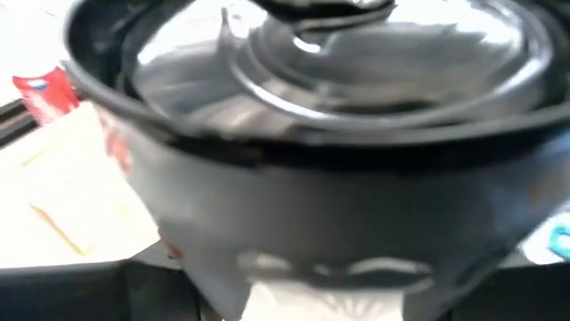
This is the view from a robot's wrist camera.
Seen from the camera, pixel (82, 239) lies at a depth of 36 cm.
The distance from the camera to pixel (21, 135) is 48 cm.
Measured from the camera, the farther of pixel (102, 214) and pixel (27, 122) is pixel (27, 122).
From where the picture was taken, pixel (14, 290) is about 4 cm away.
Measured in 3D, the distance from pixel (82, 239) to pixel (16, 218) is 11 cm.
In this image, the depth of pixel (16, 218) is roughly 39 cm.
The 3D distance between pixel (50, 92) and pixel (21, 135) comes to 13 cm.
